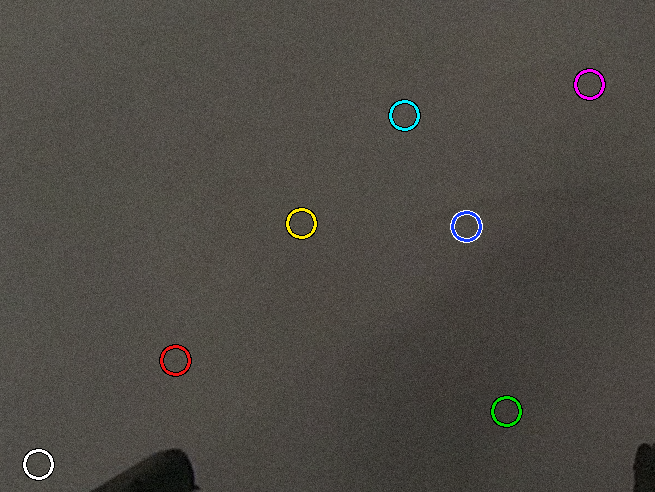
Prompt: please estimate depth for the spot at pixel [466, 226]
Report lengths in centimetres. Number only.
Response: 25.1

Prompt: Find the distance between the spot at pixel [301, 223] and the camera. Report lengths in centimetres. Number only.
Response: 26.3

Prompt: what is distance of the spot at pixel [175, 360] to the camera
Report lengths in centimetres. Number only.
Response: 27.6

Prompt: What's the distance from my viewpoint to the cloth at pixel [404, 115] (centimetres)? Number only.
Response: 25.5

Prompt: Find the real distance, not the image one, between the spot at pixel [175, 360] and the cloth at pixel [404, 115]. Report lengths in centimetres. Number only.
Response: 10.4

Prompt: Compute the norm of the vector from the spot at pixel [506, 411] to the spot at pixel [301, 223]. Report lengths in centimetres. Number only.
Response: 8.4

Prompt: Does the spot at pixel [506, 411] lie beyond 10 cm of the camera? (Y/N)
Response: Y.

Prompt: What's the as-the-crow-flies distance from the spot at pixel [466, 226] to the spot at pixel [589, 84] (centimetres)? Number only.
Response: 5.4

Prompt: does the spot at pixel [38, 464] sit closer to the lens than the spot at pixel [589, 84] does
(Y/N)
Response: N.

